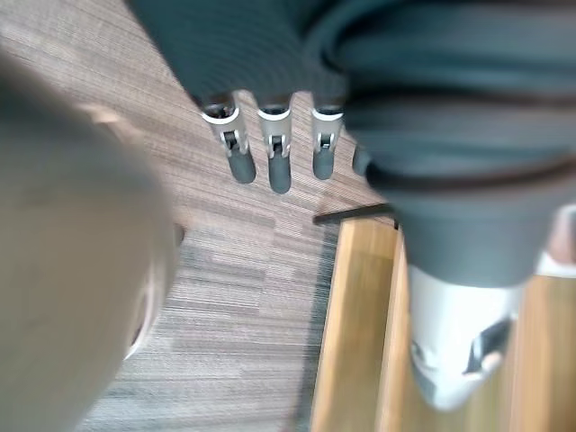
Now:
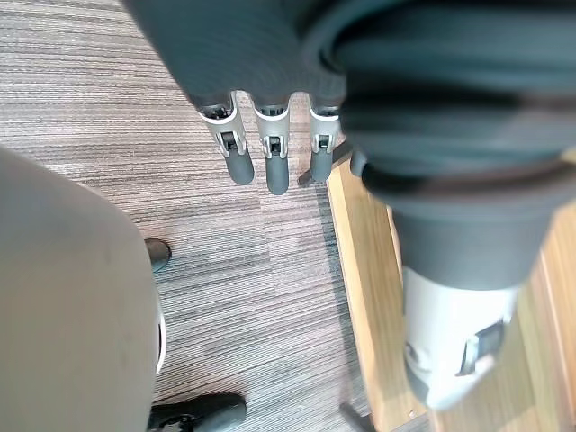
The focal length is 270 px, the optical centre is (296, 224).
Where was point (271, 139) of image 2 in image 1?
on the gripper
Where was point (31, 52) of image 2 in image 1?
hidden
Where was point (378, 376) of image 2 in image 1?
[327, 425]
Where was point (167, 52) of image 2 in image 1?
on the gripper
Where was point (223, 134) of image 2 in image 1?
on the gripper
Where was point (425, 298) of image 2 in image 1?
on the gripper
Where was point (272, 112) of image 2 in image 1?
on the gripper
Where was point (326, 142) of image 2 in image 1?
on the gripper
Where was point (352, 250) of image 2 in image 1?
[342, 297]
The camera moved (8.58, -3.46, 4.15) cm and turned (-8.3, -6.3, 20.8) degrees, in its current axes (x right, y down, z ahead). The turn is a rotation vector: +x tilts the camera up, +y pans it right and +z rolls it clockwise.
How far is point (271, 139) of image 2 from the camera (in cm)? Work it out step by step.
Match in image 1: it moves with the camera, so can't triangulate
Depth by eye ≈ 14.4 cm
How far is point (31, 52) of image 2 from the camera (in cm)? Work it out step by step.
Match in image 1: hidden, so can't triangulate
Depth by eye ≈ 46.3 cm
